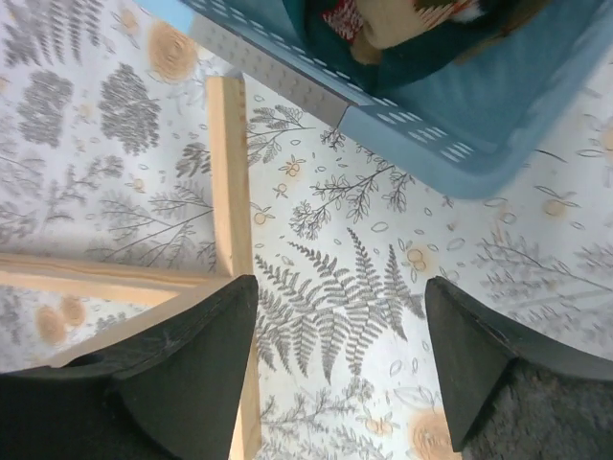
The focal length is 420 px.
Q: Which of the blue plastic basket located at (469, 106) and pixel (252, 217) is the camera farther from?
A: Pixel (252, 217).
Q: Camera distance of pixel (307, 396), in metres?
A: 0.294 metres or so.
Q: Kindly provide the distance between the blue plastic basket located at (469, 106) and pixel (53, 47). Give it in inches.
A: Looks like 12.4 inches.
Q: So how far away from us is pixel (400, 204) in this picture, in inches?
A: Roughly 9.3 inches.
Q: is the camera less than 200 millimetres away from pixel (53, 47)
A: no
